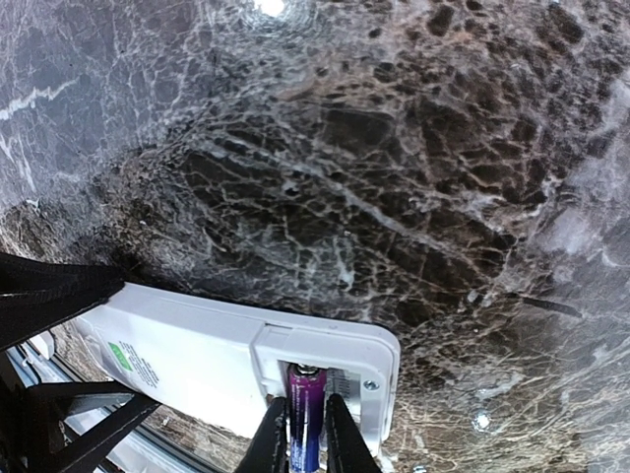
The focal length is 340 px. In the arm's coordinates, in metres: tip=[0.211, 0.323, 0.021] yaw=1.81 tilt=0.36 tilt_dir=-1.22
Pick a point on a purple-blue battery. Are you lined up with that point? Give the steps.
Purple-blue battery: at (307, 381)
Spot straight below the gripper: (318, 382)
Gap right in the picture ≈ 0.001 m
Gap up in the picture ≈ 0.017 m
Picture right, in the arm's axes = (cos(yaw), sin(yaw)) = (cos(1.81), sin(1.81)) = (-0.237, 0.972)
Picture up, in the arm's axes = (-sin(yaw), cos(yaw)) = (-0.972, -0.237)
Move = gap right × picture right + gap up × picture up = 0.001 × (-0.237, 0.972) + 0.017 × (-0.972, -0.237) = (-0.017, -0.003) m
Goal = tip + move = (0.211, 0.323) + (-0.017, -0.003) = (0.194, 0.320) m
Distance to move = √((-0.017)² + (-0.003)²) = 0.017 m
Lined up (within 0.02 m)? 0.017 < 0.02, so yes
